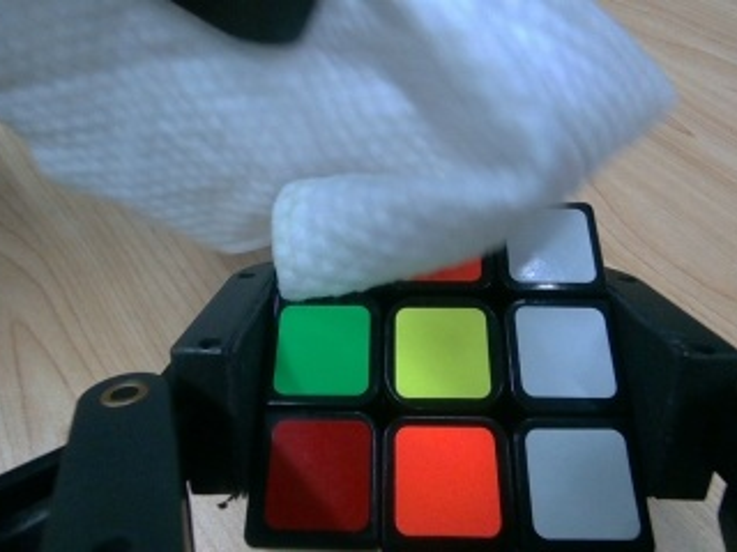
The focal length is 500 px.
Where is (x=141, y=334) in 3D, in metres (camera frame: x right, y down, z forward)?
(-0.080, 0.021, 0.178)

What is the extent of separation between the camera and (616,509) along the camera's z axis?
0.07 meters

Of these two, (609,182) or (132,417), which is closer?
(132,417)

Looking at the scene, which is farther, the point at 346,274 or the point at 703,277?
the point at 703,277

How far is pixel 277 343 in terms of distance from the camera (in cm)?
8.7

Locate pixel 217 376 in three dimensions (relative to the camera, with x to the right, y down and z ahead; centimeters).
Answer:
(-2.1, 1.4, 7.0)

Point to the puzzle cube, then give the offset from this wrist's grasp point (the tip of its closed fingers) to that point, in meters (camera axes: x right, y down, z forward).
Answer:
(445,403), offset (0.001, 0.014, -0.031)

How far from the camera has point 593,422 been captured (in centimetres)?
7.8

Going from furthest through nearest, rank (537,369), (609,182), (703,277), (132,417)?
(609,182), (703,277), (537,369), (132,417)

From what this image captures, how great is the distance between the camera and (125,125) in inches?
4.00

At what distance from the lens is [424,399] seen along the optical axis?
3.21 inches

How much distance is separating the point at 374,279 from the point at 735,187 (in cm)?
20.8

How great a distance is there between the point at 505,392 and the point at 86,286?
6.62 inches

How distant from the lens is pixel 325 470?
7.7cm

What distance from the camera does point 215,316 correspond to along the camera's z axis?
7.9cm

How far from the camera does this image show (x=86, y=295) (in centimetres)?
18.7

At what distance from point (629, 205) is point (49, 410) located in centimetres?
23.1
